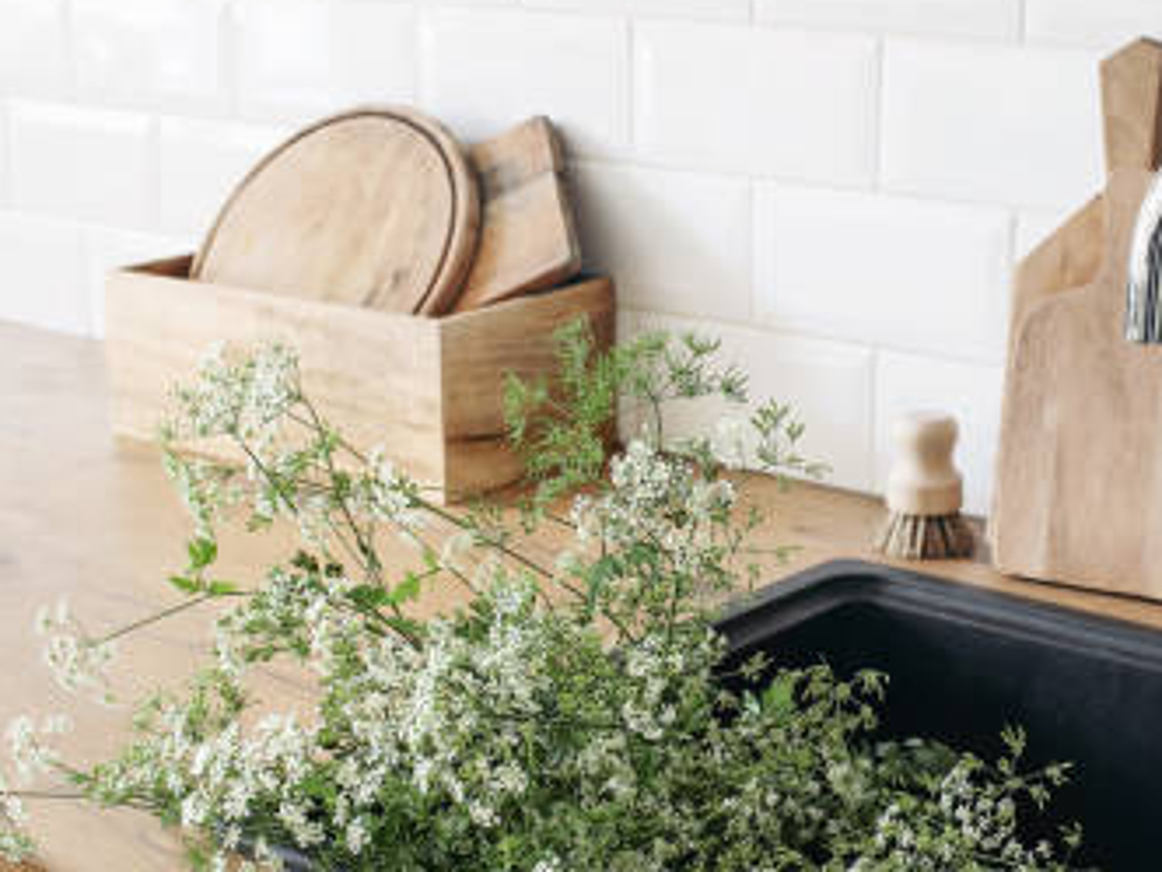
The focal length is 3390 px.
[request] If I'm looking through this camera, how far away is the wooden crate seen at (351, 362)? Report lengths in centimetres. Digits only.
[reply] 209.1
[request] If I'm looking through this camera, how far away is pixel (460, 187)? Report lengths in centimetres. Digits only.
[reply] 215.6
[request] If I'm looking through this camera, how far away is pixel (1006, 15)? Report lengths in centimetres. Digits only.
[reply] 195.2
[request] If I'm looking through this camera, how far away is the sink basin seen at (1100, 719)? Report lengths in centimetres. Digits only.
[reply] 185.8
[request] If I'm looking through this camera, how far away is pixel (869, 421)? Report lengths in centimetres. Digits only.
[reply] 208.4
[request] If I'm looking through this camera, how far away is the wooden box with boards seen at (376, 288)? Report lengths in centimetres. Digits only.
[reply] 215.4
